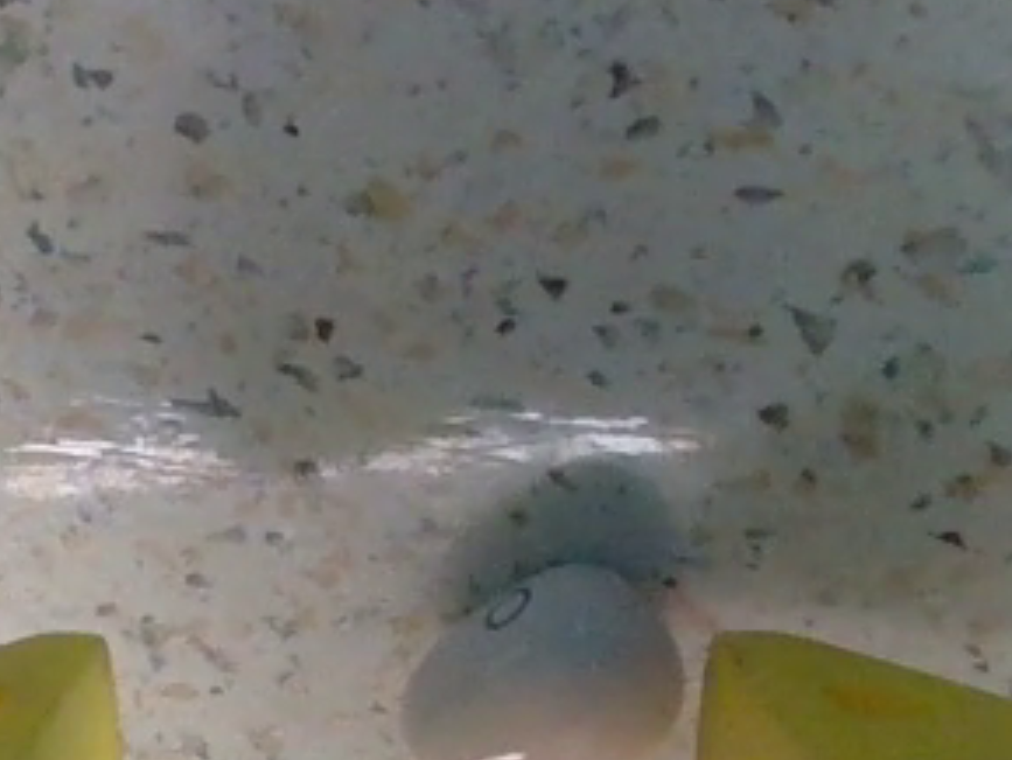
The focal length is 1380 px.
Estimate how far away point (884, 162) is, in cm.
8.5
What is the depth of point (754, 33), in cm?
8.4
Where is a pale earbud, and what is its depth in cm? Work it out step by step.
Location: (548, 688)
Opposite edges: (438, 638), (657, 755)
Span in the image = sqrt((657 - 438)^2 + (755 - 638)^2) = 248 px
Physical span: about 1.7 cm
Depth = focal length * physical span / span in the image = 1380 * 1.7 / 248 = 9.5 cm
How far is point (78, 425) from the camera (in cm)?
10.7
